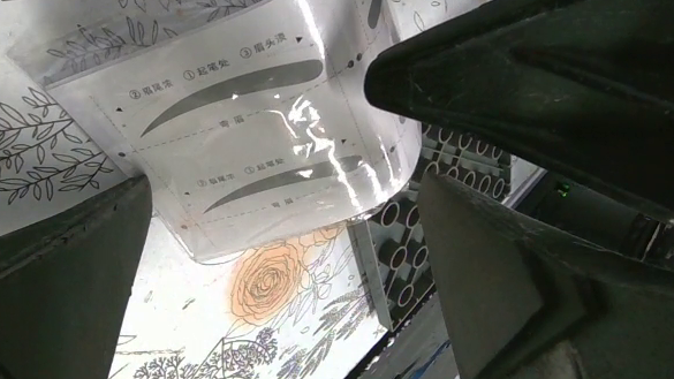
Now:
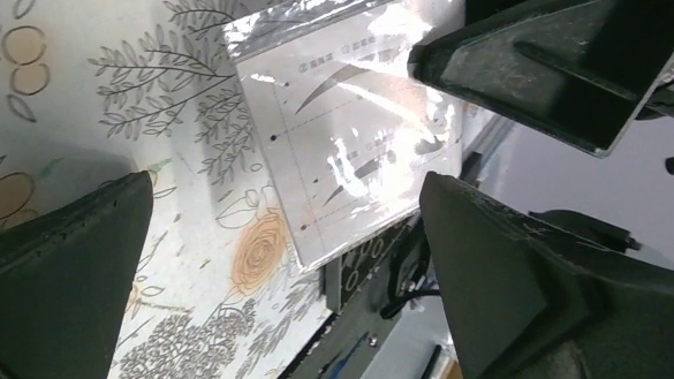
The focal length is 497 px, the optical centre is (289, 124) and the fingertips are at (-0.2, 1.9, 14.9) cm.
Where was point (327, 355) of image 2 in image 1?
[397, 366]
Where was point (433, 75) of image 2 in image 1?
[384, 97]
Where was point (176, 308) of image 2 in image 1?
[159, 350]
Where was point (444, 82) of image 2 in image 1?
[404, 106]
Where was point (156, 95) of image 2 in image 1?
[65, 149]
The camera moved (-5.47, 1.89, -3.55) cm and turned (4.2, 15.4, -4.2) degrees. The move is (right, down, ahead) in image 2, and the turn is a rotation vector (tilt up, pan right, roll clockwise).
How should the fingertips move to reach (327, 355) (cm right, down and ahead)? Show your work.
Match in image 1: (397, 366)
Lens distortion: small
Without the rotation = (397, 366) rotated by (-4.2, -15.4, 4.2) degrees = (244, 411)
Shift in x = 244 − 327 = -83 px
Pixels from centre = 244 − 289 = -45 px
Depth = (focal length × move right − pixels from centre × move ahead) / shift = (497 × (-5.47) − (-45) × (-3.55)) / (-83) = (-2718.59 − 159.75) / (-83) = -2878.34 / (-83) = 34.7 cm
Right of the camera ≈ 2.7 cm
Down from the camera ≈ 16.3 cm
Offset = (right, down, depth) − fingertips = (2.7, 16.3, 34.7) − (-0.2, 1.9, 14.9) = (2.9, 14.4, 19.8) cm
Between the fingers? no
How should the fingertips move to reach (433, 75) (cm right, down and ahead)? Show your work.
Match in image 1: (384, 97)
Lens distortion: small
Without the rotation = (384, 97) rotated by (-4.2, -15.4, 4.2) degrees = (250, 136)
Shift in x = 250 − 433 = -183 px
Pixels from centre = 250 − 289 = -39 px
Depth = (focal length × move right − pixels from centre × move ahead) / shift = (497 × (-5.47) − (-39) × (-3.55)) / (-183) = (-2718.59 − 138.45) / (-183) = -2857.04 / (-183) = 15.6 cm
Right of the camera = (x − centre x) × depth / focal length = (433 − 289) × 15.6 / 497 = 4.5 cm
Down from the camera = (y − centre y) × depth / focal length = (75 − 124) × 15.6 / 497 = -1.5 cm
Offset = (right, down, depth) − fingertips = (4.5, -1.5, 15.6) − (-0.2, 1.9, 14.9) = (4.7, -3.4, 0.7) cm
Between the fingers? no
